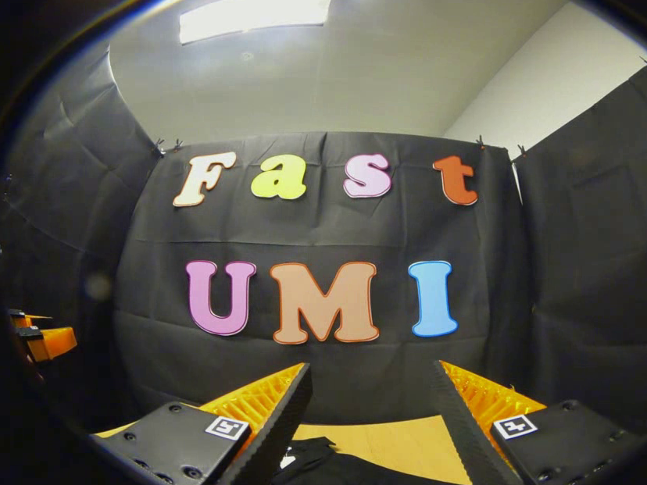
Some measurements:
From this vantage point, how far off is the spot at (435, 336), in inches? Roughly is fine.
28 inches, roughly.
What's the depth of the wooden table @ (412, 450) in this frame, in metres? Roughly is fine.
I'd estimate 0.42 metres.
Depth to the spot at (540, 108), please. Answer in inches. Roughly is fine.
About 37 inches from the camera.
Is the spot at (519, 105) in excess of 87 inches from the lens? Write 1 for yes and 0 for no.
0
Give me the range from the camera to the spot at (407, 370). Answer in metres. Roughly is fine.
The camera is 0.69 metres from the spot at (407, 370).
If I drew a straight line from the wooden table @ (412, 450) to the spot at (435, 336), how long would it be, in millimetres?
Roughly 427 millimetres.
